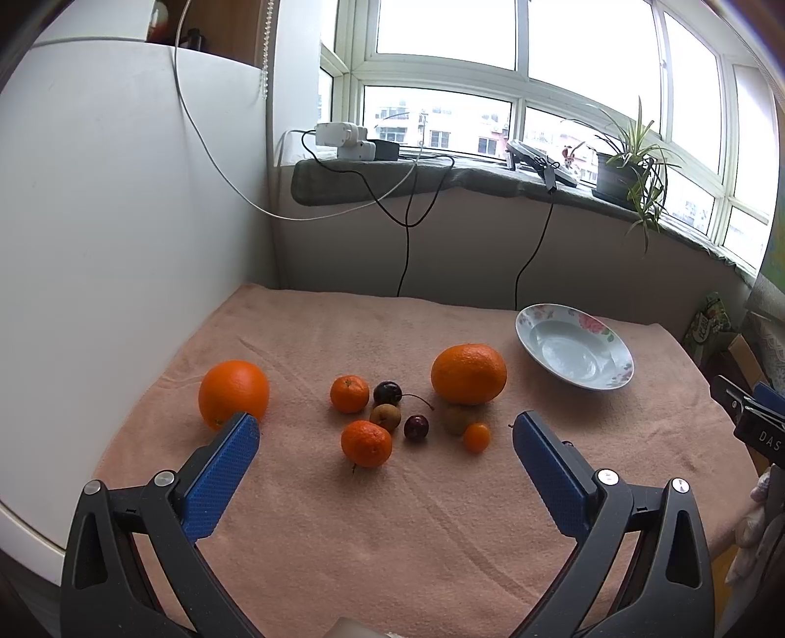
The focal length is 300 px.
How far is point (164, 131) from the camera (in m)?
0.215
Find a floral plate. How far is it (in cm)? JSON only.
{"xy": [565, 339], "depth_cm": 38.0}
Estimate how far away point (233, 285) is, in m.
0.449
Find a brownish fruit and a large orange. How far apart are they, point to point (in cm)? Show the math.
Brownish fruit: pixel (385, 415), depth ≈ 25.9 cm
Large orange: pixel (470, 373), depth ≈ 25.5 cm
Offset in the image plane ≈ 8.3 cm
Depth offset = 25.9 - 25.5 = 0.4 cm
Straight-line distance = sqrt(offset in the image plane^2 + depth offset^2) = sqrt(8.3^2 + 0.4^2) = 8.3 cm
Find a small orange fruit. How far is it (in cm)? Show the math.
Location: (350, 393)
Edges: (330, 394), (369, 394)
Size in the image = 369 - 330 = 39 px
Physical size ≈ 3.7 cm
Depth = focal length * physical size / size in the image = 300 * 3.7 / 39 = 28.5 cm
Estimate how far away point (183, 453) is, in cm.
21.3
